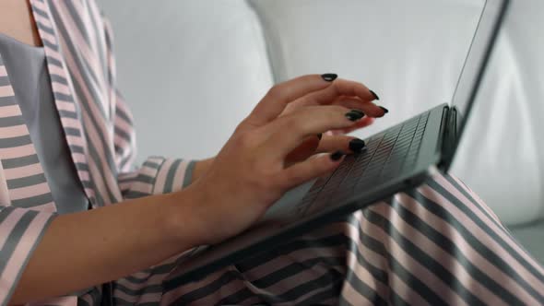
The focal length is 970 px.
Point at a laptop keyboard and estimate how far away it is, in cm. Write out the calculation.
Position in the image: (368, 165)
Opposite edges: (295, 213), (428, 119)
Size in the image = √((428 - 295)² + (213 - 119)²) = 163 px
Real size ≈ 17.0 cm
Distance = focal length × real size / size in the image = 970 × 17.0 / 163 = 101.2 cm
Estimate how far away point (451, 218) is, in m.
1.07
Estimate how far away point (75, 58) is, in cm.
140.3
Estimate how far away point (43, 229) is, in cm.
105.8
